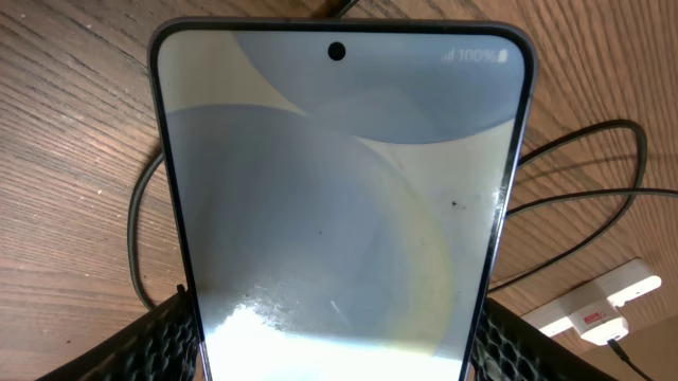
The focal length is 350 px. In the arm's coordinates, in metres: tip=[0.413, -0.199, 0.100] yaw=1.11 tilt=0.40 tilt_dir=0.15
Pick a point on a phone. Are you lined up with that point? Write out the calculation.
Phone: at (342, 125)
Spot straight below the gripper: (336, 312)
Error right in the picture: about 0.004 m
Error up in the picture: about 0.052 m
Picture right, in the arm's axes = (cos(yaw), sin(yaw)) = (cos(1.11), sin(1.11)) = (0.445, 0.896)
Picture up, in the arm's axes = (-sin(yaw), cos(yaw)) = (-0.896, 0.445)
Move = error right * picture right + error up * picture up = 0.004 * (0.445, 0.896) + 0.052 * (-0.896, 0.445) = (-0.045, 0.027) m
Target = tip + move = (0.413, -0.199) + (-0.045, 0.027) = (0.368, -0.172) m
Distance to move = sqrt((-0.045)^2 + 0.027^2) = 0.052 m
Lined up (within 0.02 m)? 0.052 >= 0.02, so no
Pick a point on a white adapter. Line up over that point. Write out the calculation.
White adapter: at (583, 310)
Spot straight below the gripper: (336, 312)
Error right in the picture: about 0.319 m
Error up in the picture: about -0.292 m
Picture right, in the arm's axes = (cos(yaw), sin(yaw)) = (cos(1.11), sin(1.11)) = (0.445, 0.896)
Picture up, in the arm's axes = (-sin(yaw), cos(yaw)) = (-0.896, 0.445)
Move = error right * picture right + error up * picture up = 0.319 * (0.445, 0.896) + (-0.292) * (-0.896, 0.445) = (0.404, 0.156) m
Target = tip + move = (0.413, -0.199) + (0.404, 0.156) = (0.817, -0.043) m
Distance to move = sqrt(0.404^2 + 0.156^2) = 0.433 m
Lined up before moving (within 0.02 m)? 0.433 >= 0.02, so no
